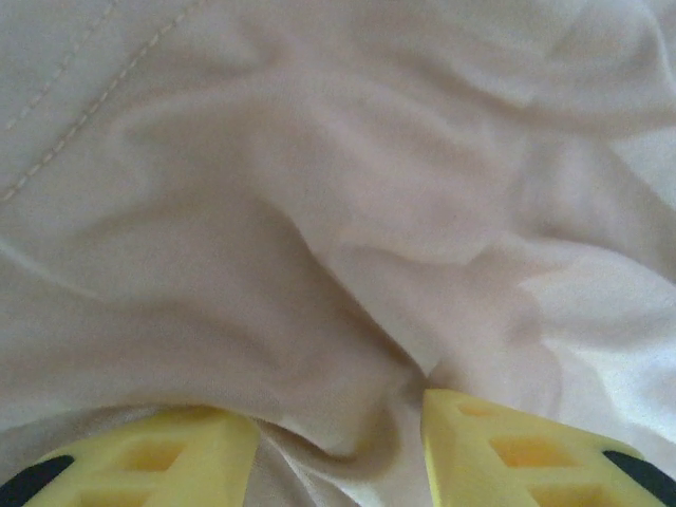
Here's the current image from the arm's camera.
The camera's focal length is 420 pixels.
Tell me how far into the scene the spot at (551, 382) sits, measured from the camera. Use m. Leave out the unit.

0.115

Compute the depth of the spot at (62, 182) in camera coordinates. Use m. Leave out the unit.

0.069

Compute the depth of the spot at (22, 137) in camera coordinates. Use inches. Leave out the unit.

2.6

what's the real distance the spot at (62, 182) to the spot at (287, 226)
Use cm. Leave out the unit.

3.9

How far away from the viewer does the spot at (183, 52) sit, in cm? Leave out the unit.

6.8

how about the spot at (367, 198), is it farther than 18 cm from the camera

no

